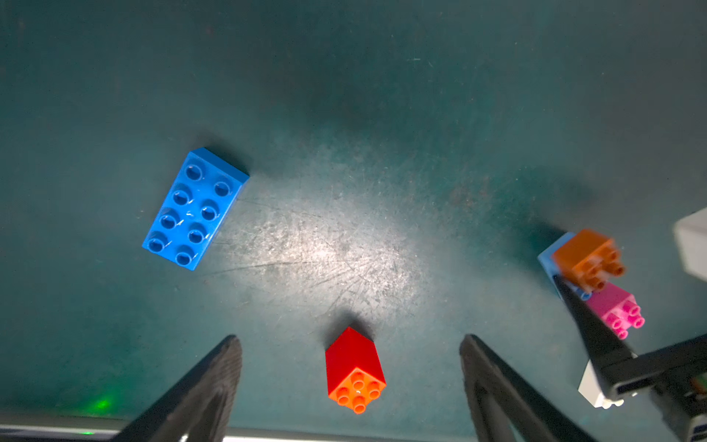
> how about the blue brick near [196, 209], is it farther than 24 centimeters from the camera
No.
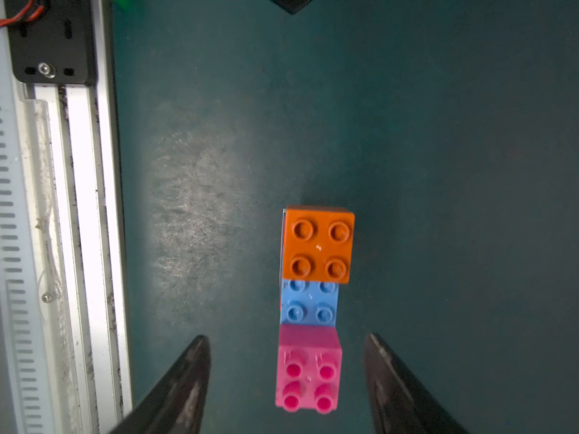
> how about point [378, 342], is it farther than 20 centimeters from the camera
No.
